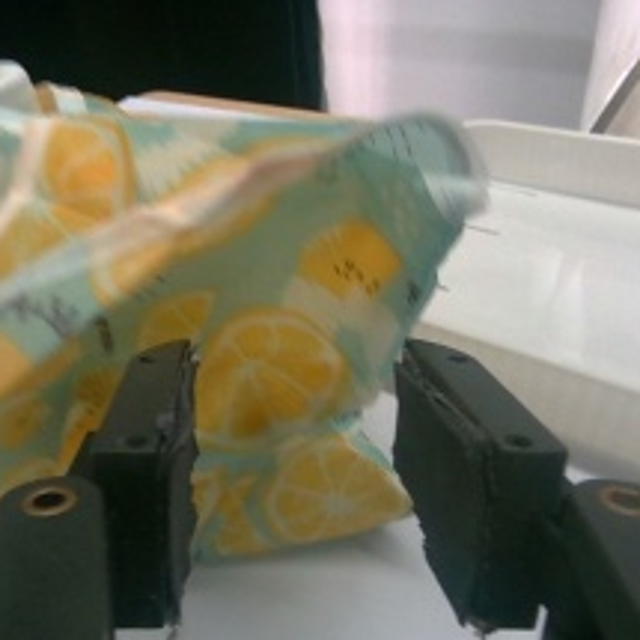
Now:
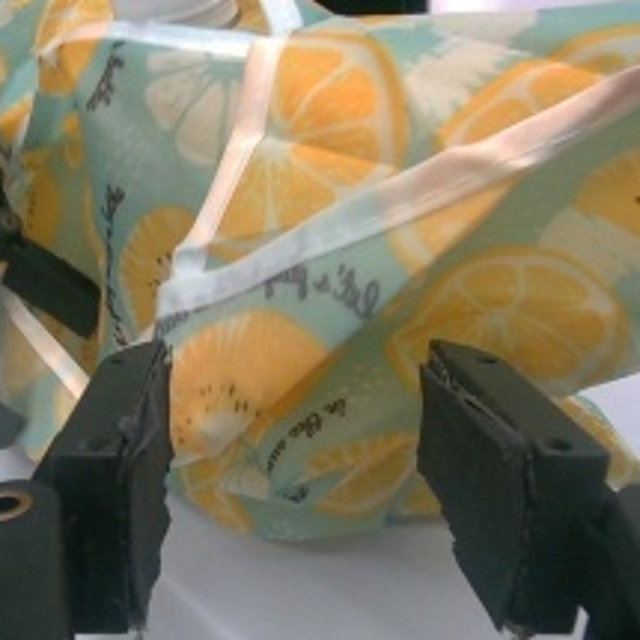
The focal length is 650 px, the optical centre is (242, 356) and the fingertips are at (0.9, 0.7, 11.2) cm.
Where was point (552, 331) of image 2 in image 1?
[289, 379]
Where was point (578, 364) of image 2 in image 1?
[310, 406]
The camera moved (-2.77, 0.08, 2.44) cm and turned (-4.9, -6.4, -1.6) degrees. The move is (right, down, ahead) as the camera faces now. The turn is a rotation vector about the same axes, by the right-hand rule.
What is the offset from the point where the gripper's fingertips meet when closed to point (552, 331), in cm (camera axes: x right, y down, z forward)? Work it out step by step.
Match in image 1: (289, 379)
Lens distortion: small
With the camera's turn undone = (289, 379) rotated by (4.9, 6.4, 1.6) degrees = (363, 326)
Disparity in x = 363 - 552 = -189 px
Pixels from centre = 363 - 242 = 121 px
Depth = (focal length · move right - pixels from centre · move ahead) / disparity = (650 · (-2.77) - 121 · 2.44) / (-189) = (-1800.5 - 295.24) / (-189) = -2095.74 / (-189) = 11.1 cm
Right of the camera = (x - centre x) · depth / focal length = (552 - 242) · 11.1 / 650 = 5.3 cm
Down from the camera = (y - centre y) · depth / focal length = (331 - 356) · 11.1 / 650 = -0.4 cm
Offset = (right, down, depth) - fingertips = (5.3, -0.4, 11.1) - (0.9, 0.7, 11.2) = (4.4, -1.1, -0.1) cm
Between the fingers? maybe
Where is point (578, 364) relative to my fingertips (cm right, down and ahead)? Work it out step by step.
Match in image 1: (310, 406)
Lens distortion: small
With the camera's turn undone = (310, 406) rotated by (4.9, 6.4, 1.6) degrees = (384, 354)
Disparity in x = 384 - 578 = -194 px
Pixels from centre = 384 - 242 = 142 px
Depth = (focal length · move right - pixels from centre · move ahead) / disparity = (650 · (-2.77) - 142 · 2.44) / (-194) = (-1800.5 - 346.48) / (-194) = -2146.98 / (-194) = 11.1 cm
Right of the camera = (x - centre x) · depth / focal length = (578 - 242) · 11.1 / 650 = 5.7 cm
Down from the camera = (y - centre y) · depth / focal length = (364 - 356) · 11.1 / 650 = 0.1 cm
Offset = (right, down, depth) - fingertips = (5.7, 0.1, 11.1) - (0.9, 0.7, 11.2) = (4.8, -0.6, -0.1) cm
Between the fingers? maybe
